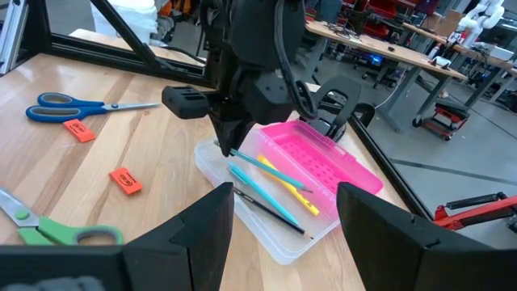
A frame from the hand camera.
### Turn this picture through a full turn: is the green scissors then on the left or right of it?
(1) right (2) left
2

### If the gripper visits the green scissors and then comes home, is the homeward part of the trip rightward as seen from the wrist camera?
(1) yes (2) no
1

